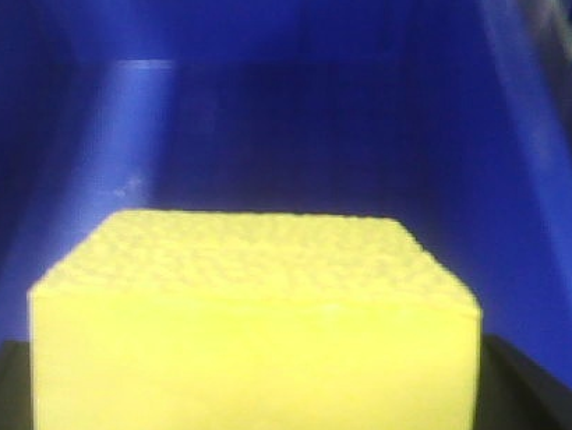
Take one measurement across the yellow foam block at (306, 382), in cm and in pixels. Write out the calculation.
Physical size ≈ 5.2 cm
Edges: (32, 382), (477, 382)
Apparent size = 477 - 32 = 445 px
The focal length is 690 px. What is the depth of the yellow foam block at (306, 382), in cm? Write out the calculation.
Depth = focal length * physical size / apparent size = 690 * 5.2 / 445 = 8.1 cm
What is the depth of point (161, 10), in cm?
57.6
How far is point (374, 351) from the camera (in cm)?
7.8
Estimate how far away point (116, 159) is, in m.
0.541
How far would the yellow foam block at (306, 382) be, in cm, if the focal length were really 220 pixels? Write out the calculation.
Depth = focal length * physical size / apparent size = 220 * 5.2 / 445 = 2.6 cm
